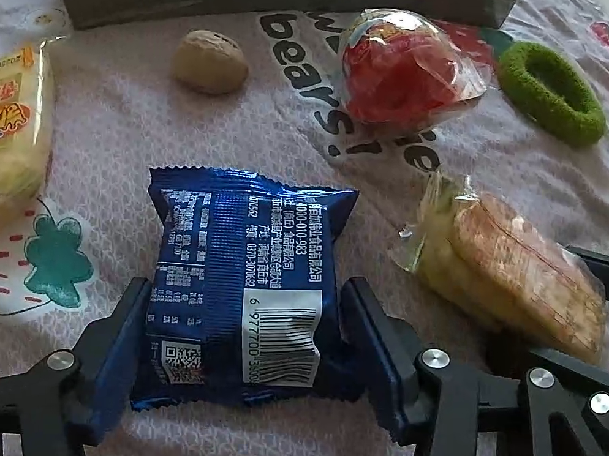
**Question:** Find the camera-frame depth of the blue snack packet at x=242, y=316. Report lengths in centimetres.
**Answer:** 9.8

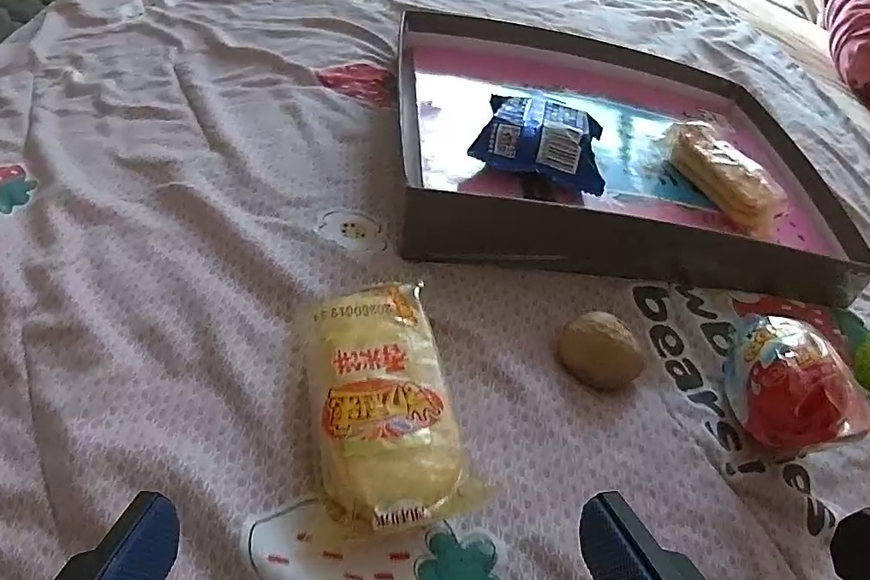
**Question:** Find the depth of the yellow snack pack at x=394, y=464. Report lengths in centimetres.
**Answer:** 14.4

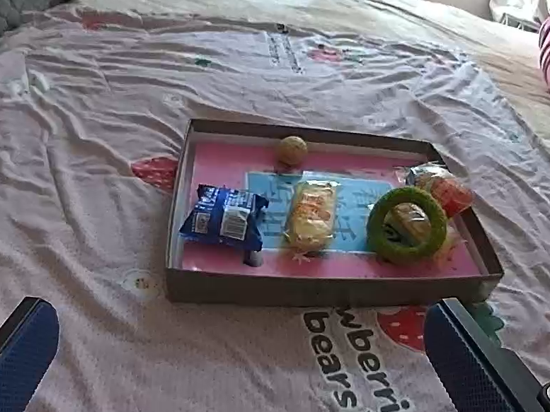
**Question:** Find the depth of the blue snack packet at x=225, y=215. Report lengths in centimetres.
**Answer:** 38.5

